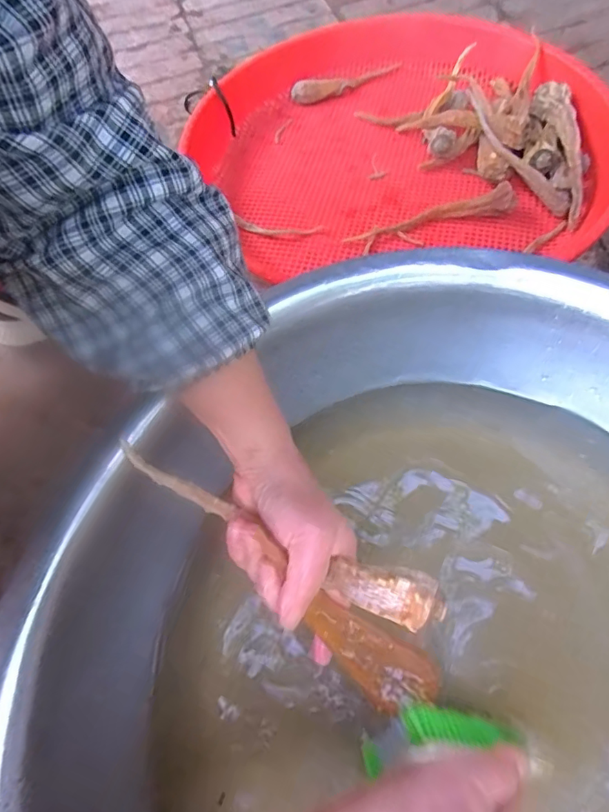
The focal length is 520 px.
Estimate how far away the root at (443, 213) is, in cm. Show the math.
Endpoints: (346, 245), (511, 184)
Actual span ≈ 20.0 cm
Apparent span = √((511 - 346)² + (245 - 184)²) = 176 px
Distance = focal length · actual span / apparent span = 520 · 20.0 / 176 = 59.1 cm
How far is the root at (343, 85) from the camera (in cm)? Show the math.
Endpoints: (290, 89), (397, 71)
Actual span ≈ 15.7 cm
Apparent span = √((397 - 290)² + (89 - 71)²) = 109 px
Distance = focal length · actual span / apparent span = 520 · 15.7 / 109 = 74.9 cm
